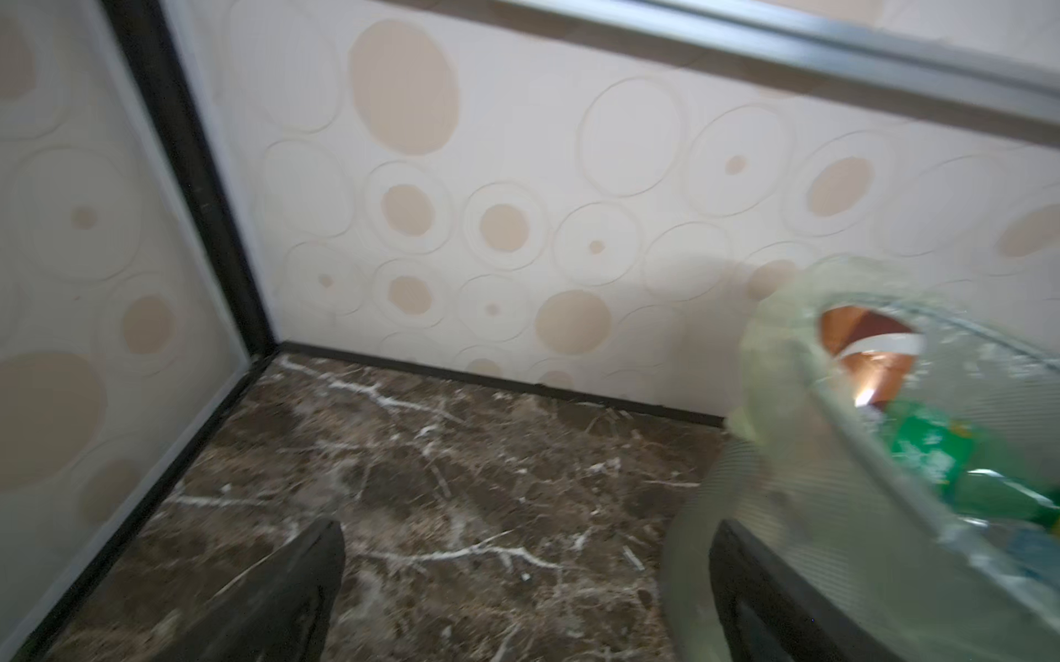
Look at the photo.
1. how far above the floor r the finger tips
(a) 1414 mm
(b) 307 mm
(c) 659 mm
b
